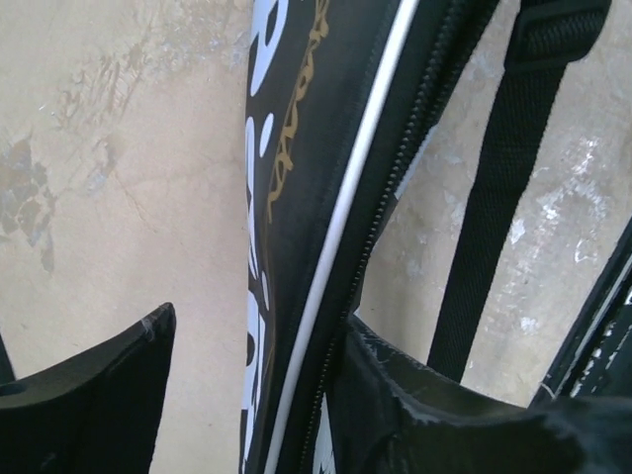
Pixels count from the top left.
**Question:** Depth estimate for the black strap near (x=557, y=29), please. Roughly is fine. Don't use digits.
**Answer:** eleven centimetres

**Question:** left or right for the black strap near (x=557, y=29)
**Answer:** right

